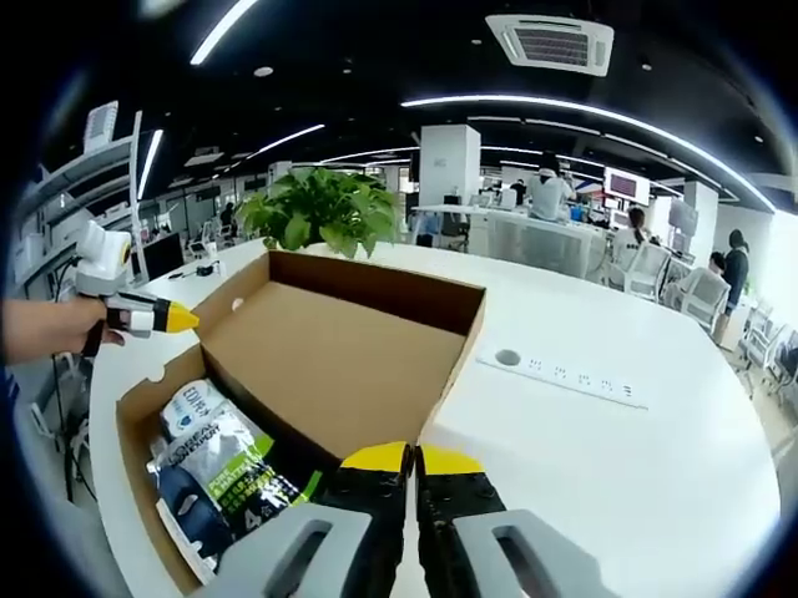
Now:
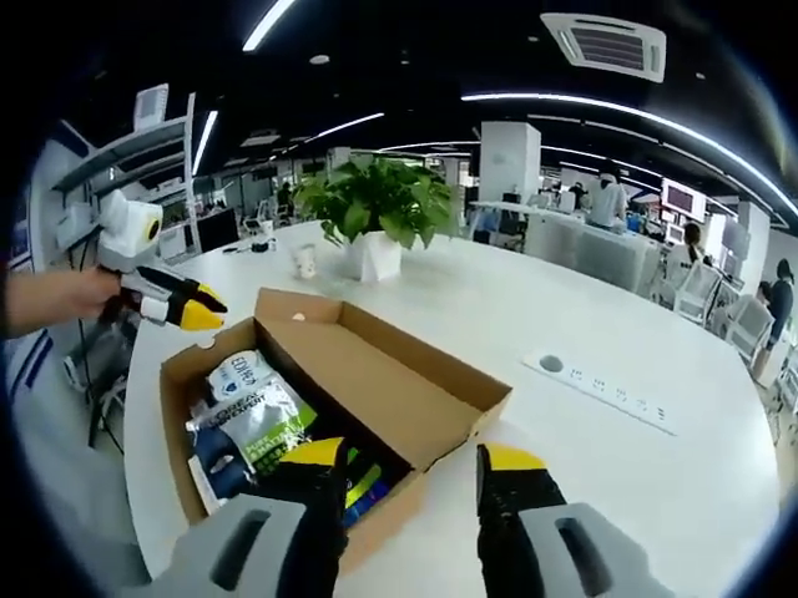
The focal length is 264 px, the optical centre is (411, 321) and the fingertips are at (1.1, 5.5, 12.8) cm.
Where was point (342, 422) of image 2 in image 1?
[298, 445]
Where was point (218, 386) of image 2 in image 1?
[173, 421]
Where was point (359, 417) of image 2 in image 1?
[315, 439]
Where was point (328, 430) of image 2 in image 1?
[288, 455]
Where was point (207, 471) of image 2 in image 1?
[175, 514]
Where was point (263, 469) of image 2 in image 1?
[228, 504]
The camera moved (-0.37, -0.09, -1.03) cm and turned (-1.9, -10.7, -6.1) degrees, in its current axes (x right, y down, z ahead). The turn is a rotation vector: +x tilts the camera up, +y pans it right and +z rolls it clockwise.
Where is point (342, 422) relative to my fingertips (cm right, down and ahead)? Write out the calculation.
Same point in image 1: (298, 445)
Lens distortion: too large to triangulate
Estimated depth ≈ 19.5 cm
Right of the camera ≈ -5.5 cm
Down from the camera ≈ 8.1 cm
From the fingertips = (right, down, depth) − fingertips = (-5.5, 8.1, 19.5) − (1.1, 5.5, 12.8) = (-6.6, 2.6, 6.7) cm
Between the fingers? no
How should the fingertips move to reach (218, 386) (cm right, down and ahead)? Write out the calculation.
Same point in image 1: (173, 421)
Lens distortion: too large to triangulate
Estimated depth ≈ 22.3 cm
Right of the camera ≈ -20.8 cm
Down from the camera ≈ 7.0 cm
From the fingertips = (right, down, depth) − fingertips = (-20.8, 7.0, 22.3) − (1.1, 5.5, 12.8) = (-21.9, 1.5, 9.5) cm
Between the fingers? no
